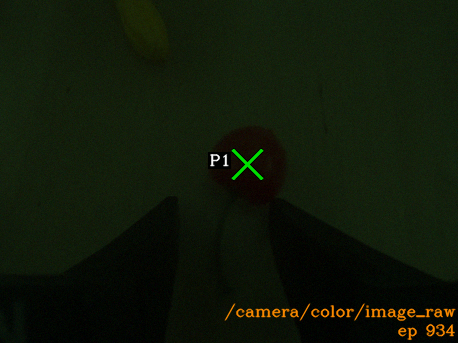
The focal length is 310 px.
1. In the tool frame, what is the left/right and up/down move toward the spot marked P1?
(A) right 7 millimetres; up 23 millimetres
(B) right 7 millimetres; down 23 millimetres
A
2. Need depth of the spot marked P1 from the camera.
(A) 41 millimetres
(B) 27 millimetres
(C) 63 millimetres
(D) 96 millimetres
D
